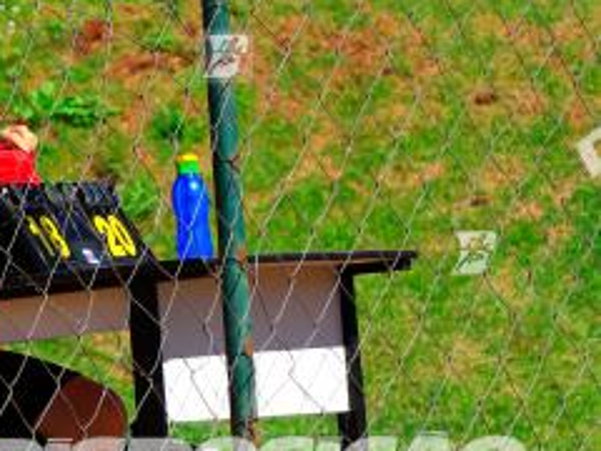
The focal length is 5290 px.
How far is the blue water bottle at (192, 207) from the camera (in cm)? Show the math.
Opposite edges: (189, 152), (197, 261)
True span ≈ 29.6 cm
Span in the image = √((197 - 189)² + (261 - 152)²) = 109 px
Depth = focal length × true span / span in the image = 5290 × 29.6 / 109 = 1436.6 cm
